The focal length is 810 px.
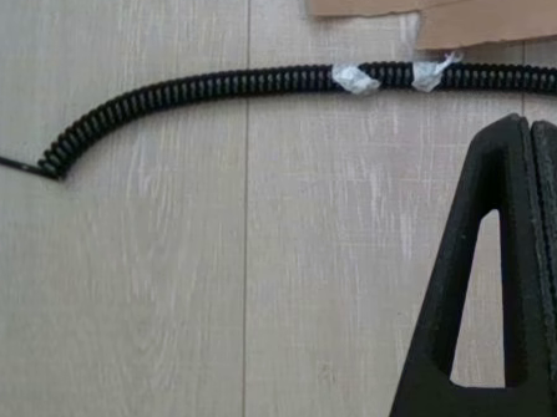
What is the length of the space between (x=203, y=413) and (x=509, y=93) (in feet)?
1.093

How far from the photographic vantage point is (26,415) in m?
0.671

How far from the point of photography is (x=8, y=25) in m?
0.661

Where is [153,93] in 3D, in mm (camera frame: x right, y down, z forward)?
(-87, -85, 624)

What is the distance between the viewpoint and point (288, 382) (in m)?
0.627

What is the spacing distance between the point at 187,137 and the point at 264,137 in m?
0.058

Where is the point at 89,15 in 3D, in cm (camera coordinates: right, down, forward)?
(-13.7, -14.6, 64.7)

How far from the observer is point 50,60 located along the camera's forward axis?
25.79 inches

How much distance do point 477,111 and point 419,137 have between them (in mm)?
48

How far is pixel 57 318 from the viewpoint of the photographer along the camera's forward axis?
2.173ft

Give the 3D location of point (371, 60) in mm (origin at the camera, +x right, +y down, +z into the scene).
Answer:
(71, -112, 605)

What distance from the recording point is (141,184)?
644 mm

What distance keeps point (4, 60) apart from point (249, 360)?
0.292 meters

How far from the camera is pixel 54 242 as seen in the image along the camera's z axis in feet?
2.166

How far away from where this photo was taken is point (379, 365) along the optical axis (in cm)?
61.1

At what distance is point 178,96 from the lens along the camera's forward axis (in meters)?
0.620
